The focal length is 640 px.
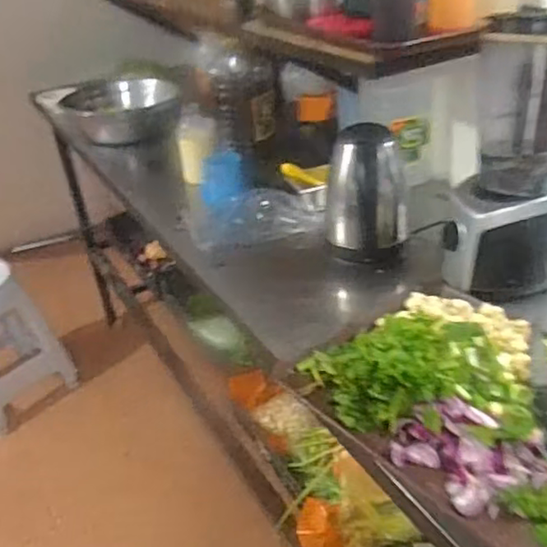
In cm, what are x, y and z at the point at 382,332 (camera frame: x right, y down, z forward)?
(15.8, 8.6, 92.5)

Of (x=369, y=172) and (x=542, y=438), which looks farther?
(x=369, y=172)

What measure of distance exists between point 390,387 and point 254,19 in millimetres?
800

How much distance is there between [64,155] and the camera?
100.96 inches

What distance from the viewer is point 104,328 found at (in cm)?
288.7

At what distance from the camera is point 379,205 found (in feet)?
3.67

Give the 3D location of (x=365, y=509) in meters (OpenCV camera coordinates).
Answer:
(0.184, 0.471, 1.256)

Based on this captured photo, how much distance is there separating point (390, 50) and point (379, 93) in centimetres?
39.2

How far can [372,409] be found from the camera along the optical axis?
0.81 metres

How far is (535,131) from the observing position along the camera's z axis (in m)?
0.91

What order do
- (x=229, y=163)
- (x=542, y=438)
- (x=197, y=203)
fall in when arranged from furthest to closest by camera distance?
(x=197, y=203), (x=229, y=163), (x=542, y=438)

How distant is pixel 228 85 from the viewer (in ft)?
5.20

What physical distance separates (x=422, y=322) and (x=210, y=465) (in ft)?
4.77

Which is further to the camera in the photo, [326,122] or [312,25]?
[326,122]

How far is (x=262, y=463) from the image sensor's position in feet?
5.20

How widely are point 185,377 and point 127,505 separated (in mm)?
461

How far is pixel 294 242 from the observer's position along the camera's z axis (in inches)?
50.27

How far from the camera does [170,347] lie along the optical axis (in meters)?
2.13

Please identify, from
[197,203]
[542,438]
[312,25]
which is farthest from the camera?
[197,203]

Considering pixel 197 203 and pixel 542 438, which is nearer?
pixel 542 438

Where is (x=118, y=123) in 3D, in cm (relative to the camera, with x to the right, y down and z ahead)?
(-44.1, -42.6, 189.1)

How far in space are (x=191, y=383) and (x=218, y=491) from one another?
1.331 ft

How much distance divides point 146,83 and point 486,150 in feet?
4.14
